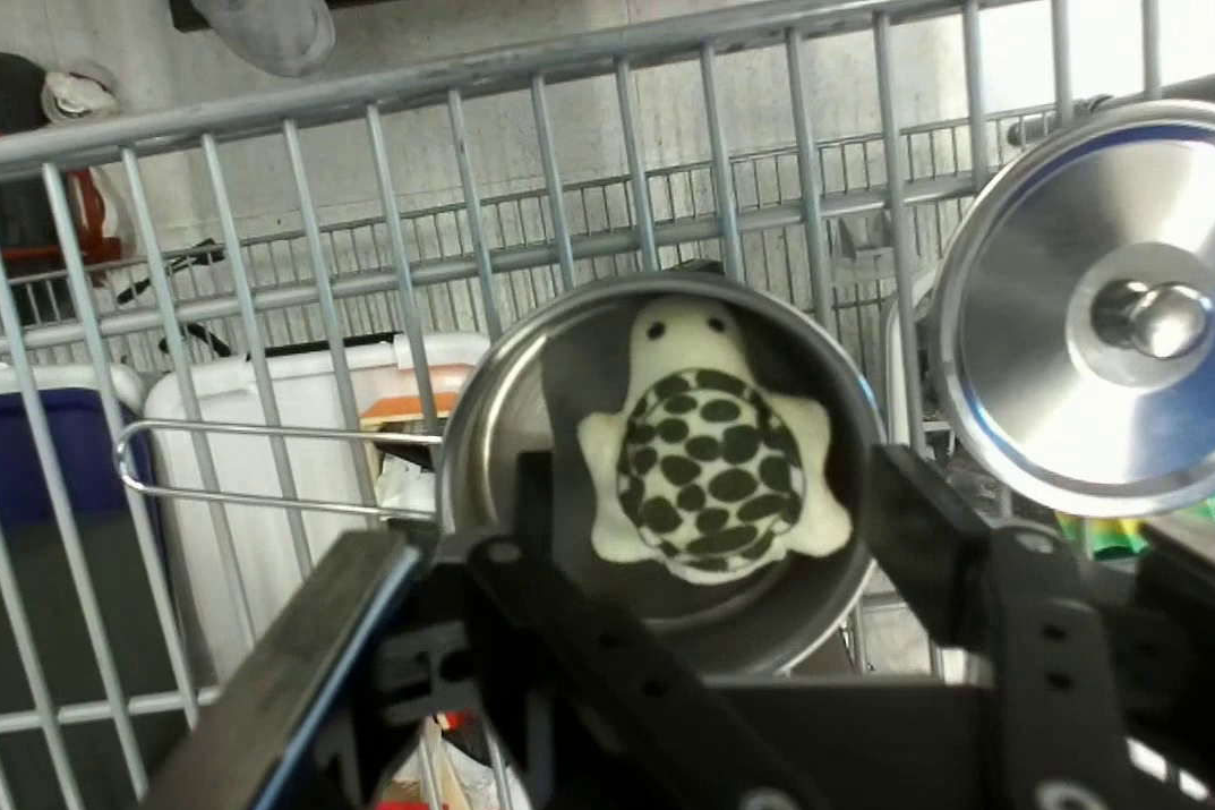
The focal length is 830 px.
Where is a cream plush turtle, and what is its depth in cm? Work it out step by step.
Position in the image: (711, 449)
Opposite edges: (672, 295), (731, 580)
Apparent span = sqrt((731 - 672)^2 + (580 - 295)^2) = 291 px
Actual span: about 6.4 cm
Depth = focal length * actual span / apparent span = 830 * 6.4 / 291 = 18.3 cm
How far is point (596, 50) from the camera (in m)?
0.194
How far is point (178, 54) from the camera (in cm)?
88.5
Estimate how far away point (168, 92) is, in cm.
89.0
